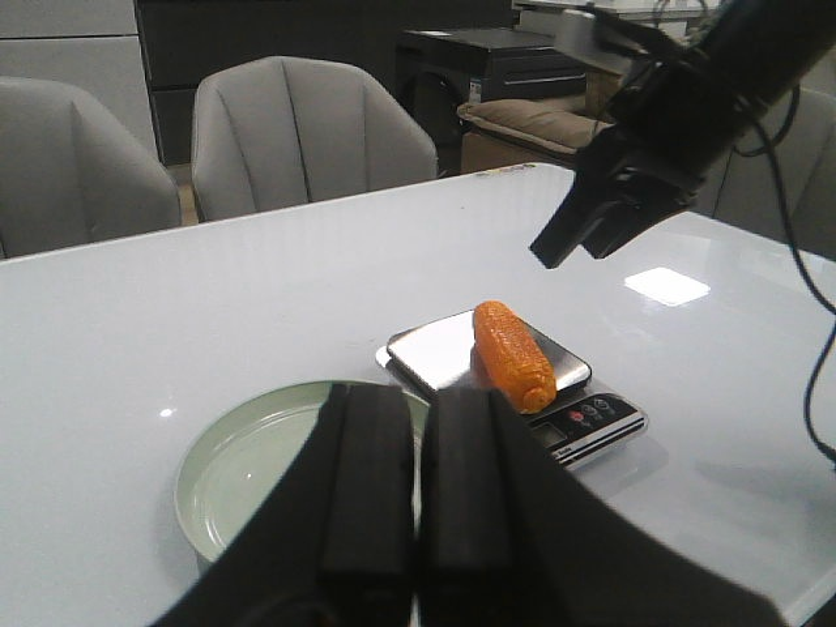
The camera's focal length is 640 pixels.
Q1. Range to the corn located at column 517, row 366? Use centimetres. Digits only.
A1. 47.1

Q2. the depth at the plate located at column 230, row 469? Use centimetres. Digits only.
A2. 46.0

Q3. The corn located at column 517, row 366 width? Use centimetres. Digits only.
A3. 4.3

Q4. Quick check: how far is the corn located at column 517, row 366 from the plate located at column 230, row 469? Use centimetres. Digits only.
A4. 22.0

